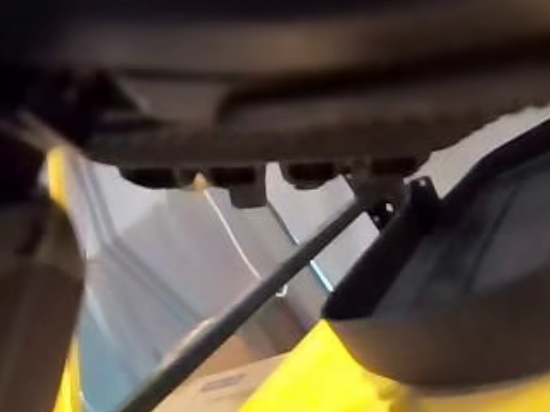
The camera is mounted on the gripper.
Is the spot at pixel column 437, row 212 or is the spot at pixel column 395, row 173 the farther one from the camera?
the spot at pixel column 437, row 212
camera to the spot at pixel column 33, row 368 distance pls
Report lengths in cm.
5.8 cm
What depth does the camera see the spot at pixel column 483, row 359 at, in cm?
24.1 cm
Of the spot at pixel column 511, row 352 and the spot at pixel column 216, row 159, is the latter farther from the camera?
no
